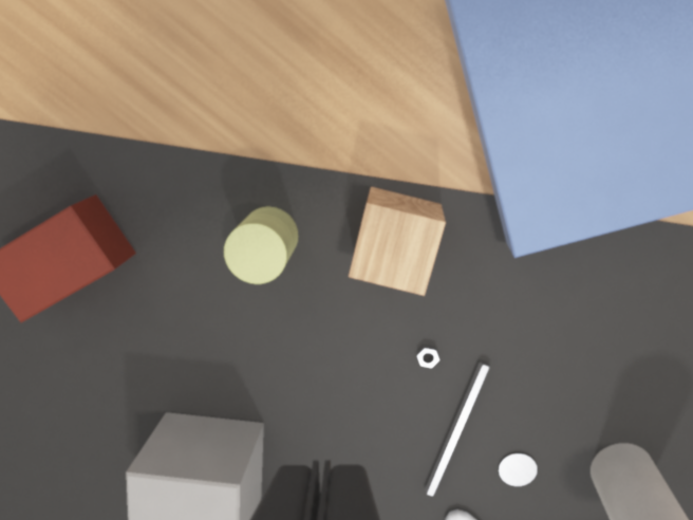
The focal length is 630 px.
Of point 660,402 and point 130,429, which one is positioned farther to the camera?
point 130,429

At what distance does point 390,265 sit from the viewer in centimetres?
27.9

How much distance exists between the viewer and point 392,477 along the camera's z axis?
1.161ft

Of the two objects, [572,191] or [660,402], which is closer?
[572,191]

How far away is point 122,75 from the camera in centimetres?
29.9

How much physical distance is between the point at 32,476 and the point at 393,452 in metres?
0.213

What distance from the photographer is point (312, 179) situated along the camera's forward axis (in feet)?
1.001

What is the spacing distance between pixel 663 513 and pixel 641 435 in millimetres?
55

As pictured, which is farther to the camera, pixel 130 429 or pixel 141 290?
pixel 130 429

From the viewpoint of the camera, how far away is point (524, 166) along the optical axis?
0.270 metres

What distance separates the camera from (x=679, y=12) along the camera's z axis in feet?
0.806

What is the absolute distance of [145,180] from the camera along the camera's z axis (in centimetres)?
31.3

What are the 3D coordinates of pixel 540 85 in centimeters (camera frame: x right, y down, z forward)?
(8.1, -7.3, 25.9)

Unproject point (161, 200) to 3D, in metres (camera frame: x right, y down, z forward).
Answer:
(-0.092, -0.030, 0.315)

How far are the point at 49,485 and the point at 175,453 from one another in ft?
0.371

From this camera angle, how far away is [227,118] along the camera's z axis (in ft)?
0.986

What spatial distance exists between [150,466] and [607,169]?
9.93 inches
